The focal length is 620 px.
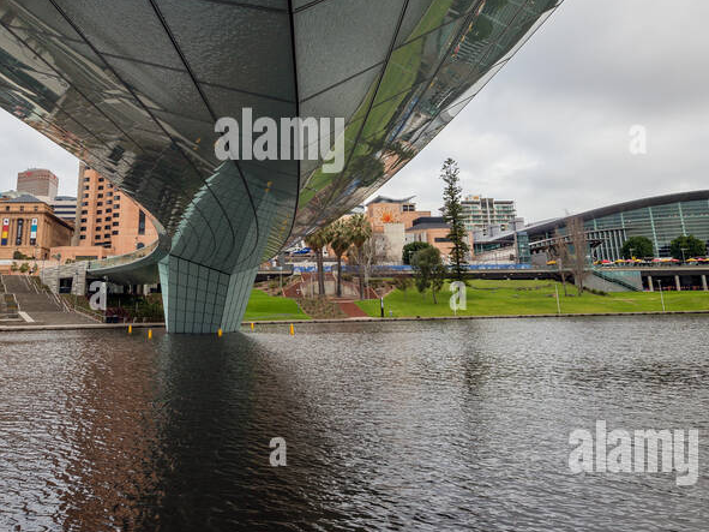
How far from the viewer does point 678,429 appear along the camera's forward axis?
13229mm

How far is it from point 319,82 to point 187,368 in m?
16.1

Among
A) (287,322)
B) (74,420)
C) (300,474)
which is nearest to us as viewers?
(300,474)

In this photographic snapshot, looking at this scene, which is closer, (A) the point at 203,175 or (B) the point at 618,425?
(B) the point at 618,425

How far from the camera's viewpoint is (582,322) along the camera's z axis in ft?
189

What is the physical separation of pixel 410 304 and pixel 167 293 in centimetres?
4217

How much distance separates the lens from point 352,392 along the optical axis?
18.1 m

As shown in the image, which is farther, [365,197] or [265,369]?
[365,197]

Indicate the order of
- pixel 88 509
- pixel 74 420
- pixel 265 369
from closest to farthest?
pixel 88 509 < pixel 74 420 < pixel 265 369

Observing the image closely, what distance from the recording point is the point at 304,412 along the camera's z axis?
48.7ft

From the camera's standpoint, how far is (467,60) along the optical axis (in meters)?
12.5

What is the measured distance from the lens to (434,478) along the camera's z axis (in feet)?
31.5

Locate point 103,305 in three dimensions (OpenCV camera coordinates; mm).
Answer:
(-30350, 4568, 71793)

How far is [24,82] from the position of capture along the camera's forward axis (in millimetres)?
11708

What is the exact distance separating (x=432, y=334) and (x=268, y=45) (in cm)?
3583

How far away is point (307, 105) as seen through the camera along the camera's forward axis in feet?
37.6

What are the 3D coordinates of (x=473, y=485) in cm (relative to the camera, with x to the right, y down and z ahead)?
(154, 296, 925)

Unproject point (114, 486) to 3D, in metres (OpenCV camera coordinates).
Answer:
(-3.44, 3.07, 8.76)

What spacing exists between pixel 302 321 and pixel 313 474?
51678mm

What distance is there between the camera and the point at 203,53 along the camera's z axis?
910 cm

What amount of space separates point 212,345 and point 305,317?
3177 centimetres

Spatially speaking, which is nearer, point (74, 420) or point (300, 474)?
point (300, 474)

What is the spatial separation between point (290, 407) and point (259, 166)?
261 inches
